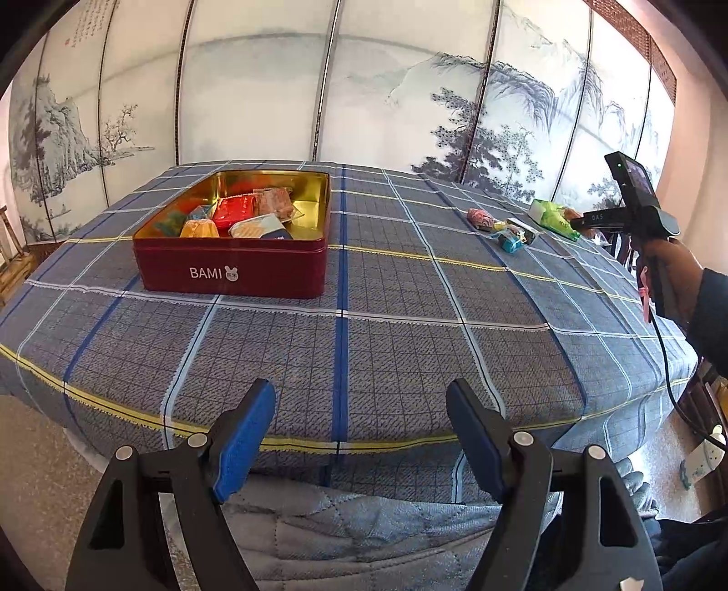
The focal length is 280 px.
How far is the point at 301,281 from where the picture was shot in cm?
21.3

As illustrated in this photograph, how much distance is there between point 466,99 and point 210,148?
852 mm

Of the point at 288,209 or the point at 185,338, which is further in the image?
the point at 288,209

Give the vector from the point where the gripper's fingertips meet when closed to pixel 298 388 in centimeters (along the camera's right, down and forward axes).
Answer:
(-3.8, 1.3, 2.9)

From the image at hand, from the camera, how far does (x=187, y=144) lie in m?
0.69

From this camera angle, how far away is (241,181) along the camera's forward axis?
0.36 meters

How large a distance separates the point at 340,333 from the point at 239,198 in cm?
27.3

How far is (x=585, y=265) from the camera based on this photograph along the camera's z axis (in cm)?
44.3

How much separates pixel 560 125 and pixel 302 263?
1200 millimetres

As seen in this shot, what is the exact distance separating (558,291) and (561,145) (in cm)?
95.4

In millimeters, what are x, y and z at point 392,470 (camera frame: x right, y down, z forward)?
(22, 119, 180)

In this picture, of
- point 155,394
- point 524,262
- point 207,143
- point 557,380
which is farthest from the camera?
point 207,143

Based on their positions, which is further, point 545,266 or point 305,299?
point 545,266

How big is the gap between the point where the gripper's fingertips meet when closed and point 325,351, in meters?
0.06

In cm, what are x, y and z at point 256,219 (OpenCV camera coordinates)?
(-11.8, -10.0, 28.6)

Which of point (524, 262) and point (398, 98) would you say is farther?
point (398, 98)

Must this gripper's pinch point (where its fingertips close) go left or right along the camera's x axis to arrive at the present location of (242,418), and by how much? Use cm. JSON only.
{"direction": "left", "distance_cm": 3.9}

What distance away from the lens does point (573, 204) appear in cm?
95.7

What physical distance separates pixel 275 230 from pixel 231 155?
73.5 centimetres

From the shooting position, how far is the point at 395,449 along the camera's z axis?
0.476 ft

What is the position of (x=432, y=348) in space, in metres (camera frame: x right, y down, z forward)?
(0.052, 0.030, 0.203)

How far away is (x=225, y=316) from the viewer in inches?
7.64

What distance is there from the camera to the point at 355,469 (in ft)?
0.52

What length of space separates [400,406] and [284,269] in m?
0.13

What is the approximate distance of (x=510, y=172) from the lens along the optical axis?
0.85 m

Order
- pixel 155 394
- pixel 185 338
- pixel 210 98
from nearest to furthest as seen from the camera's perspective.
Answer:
1. pixel 155 394
2. pixel 185 338
3. pixel 210 98

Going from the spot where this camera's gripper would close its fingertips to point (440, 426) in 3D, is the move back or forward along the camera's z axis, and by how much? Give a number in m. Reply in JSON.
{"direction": "forward", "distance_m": 0.021}
